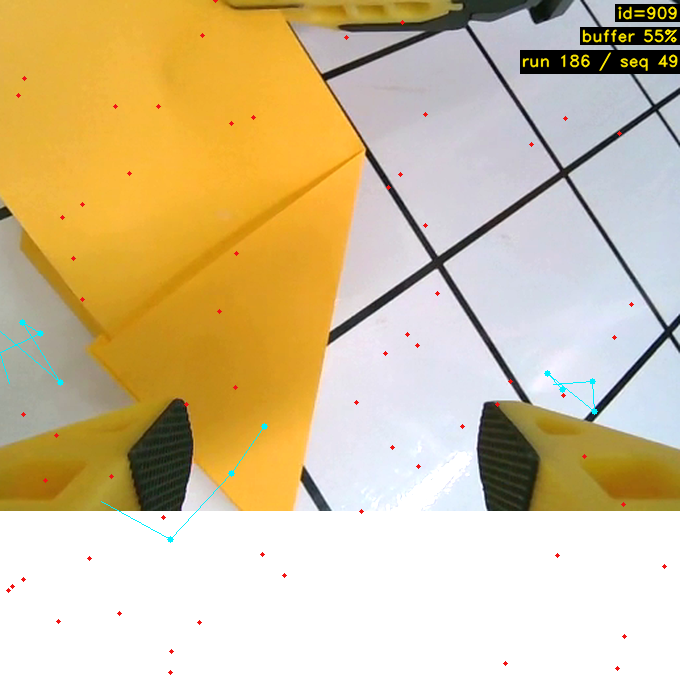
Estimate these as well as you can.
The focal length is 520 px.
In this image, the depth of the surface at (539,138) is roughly 28.1 centimeters.
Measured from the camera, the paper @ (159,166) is 14.5 centimeters away.
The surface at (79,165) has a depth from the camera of 13.7 centimeters.
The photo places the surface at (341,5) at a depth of 14.5 centimeters.
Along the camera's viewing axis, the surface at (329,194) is 16.4 centimeters out.
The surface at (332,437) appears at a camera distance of 20.0 centimeters.
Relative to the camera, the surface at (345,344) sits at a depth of 21.1 centimeters.
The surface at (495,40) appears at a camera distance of 28.7 centimeters.
